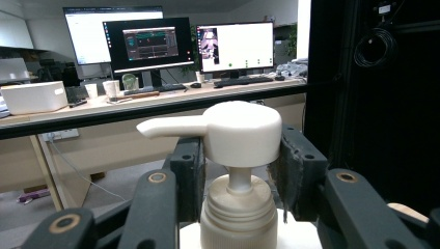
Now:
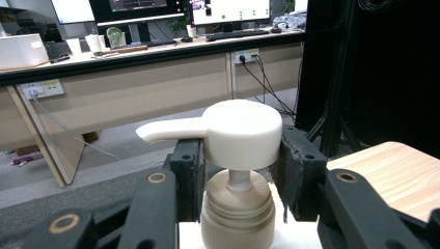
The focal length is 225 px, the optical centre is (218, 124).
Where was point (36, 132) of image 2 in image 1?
[48, 172]
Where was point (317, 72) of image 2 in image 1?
[319, 119]
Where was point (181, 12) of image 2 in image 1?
[191, 61]
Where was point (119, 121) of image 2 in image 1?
[128, 162]
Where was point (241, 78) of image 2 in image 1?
hidden
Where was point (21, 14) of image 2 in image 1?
[43, 54]
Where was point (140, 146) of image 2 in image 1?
hidden
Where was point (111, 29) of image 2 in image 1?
[126, 75]
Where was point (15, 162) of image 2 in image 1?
[21, 199]
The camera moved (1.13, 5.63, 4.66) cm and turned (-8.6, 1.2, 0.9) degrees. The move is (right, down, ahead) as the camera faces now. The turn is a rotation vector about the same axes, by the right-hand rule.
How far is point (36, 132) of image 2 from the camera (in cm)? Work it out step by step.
Same point in image 1: (48, 172)
Lens distortion: small
Corrected for the turn = (48, 172) rotated by (8.6, -1.2, -0.9) degrees = (45, 141)
Parallax in x = 45 - 36 = 9 px, too small to triangulate
Estimated depth ≈ 126.1 cm
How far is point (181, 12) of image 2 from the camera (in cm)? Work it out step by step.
Same point in image 1: (191, 61)
Lens distortion: small
Corrected for the turn = (191, 61) rotated by (8.6, -1.2, -0.9) degrees = (183, 23)
Parallax in y = 23 - 12 = 11 px
Pixels from centre = 23 - 124 = -101 px
Depth = (focal length × move down - pixels from centre × move ahead) / parallax = (225 × 5.63 - (-101) × 4.66) / 11 = (1266.75 - (-470.66)) / 11 = 1737.41 / 11 = 157.9 cm
